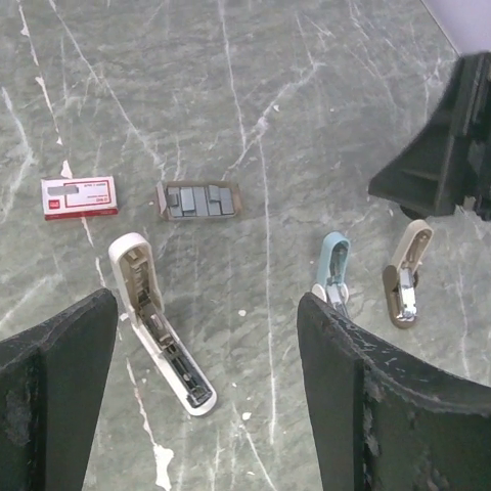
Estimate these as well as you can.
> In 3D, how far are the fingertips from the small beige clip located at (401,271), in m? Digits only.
0.371
